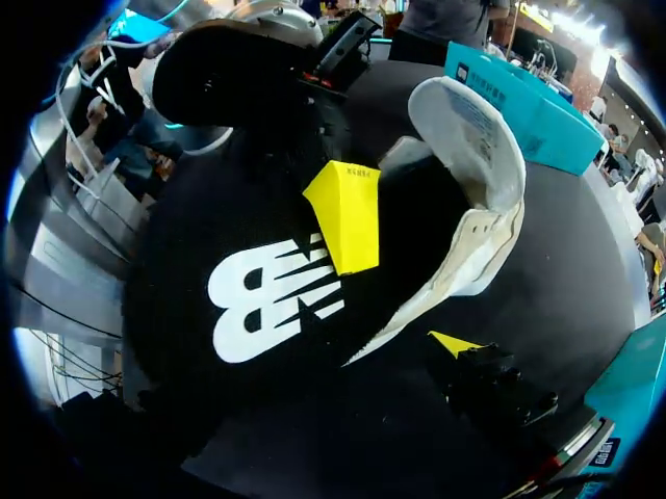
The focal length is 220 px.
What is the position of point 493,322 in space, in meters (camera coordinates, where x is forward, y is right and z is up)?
(0.176, 0.145, -0.067)

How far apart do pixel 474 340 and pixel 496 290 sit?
0.06 m

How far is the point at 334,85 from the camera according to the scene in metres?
0.09

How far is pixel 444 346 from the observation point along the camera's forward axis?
0.272 ft

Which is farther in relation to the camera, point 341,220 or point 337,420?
point 337,420

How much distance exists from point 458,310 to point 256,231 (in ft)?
0.74

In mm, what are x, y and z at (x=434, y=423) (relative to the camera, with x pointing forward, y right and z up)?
(140, 76, -148)

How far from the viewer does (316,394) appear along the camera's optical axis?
0.518 feet

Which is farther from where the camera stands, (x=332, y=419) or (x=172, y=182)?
(x=172, y=182)

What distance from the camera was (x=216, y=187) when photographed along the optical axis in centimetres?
26.8

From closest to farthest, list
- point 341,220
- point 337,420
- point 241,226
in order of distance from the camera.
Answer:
1. point 341,220
2. point 337,420
3. point 241,226

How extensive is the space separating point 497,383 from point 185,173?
1.523ft

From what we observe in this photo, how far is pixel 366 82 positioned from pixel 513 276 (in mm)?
519

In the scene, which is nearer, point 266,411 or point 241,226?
point 266,411

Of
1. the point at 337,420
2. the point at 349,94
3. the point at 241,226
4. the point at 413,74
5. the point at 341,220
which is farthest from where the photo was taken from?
the point at 413,74

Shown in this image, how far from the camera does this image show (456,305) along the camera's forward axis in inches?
7.34

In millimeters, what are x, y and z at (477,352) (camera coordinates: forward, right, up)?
(69, 50, -38)

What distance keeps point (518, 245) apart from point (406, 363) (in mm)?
197

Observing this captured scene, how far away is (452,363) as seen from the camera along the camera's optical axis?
0.07 meters

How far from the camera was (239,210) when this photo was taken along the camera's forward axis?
0.806 feet

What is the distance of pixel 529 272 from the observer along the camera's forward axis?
19.5cm

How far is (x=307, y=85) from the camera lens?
7.7 centimetres

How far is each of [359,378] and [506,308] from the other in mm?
164
